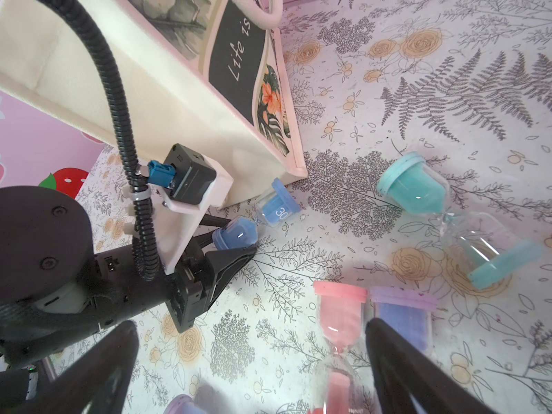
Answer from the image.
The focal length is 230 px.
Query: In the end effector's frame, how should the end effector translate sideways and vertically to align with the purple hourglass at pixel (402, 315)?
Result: Right 10.7 centimetres, down 5.2 centimetres.
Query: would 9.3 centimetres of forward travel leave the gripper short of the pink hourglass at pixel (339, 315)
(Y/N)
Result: N.
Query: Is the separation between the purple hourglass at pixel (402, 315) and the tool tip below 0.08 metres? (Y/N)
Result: N.
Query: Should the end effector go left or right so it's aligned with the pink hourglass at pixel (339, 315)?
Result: Right.
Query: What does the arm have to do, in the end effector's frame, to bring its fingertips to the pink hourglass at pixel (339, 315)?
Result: Right 7.1 centimetres, down 7.1 centimetres, forward 6.7 centimetres.
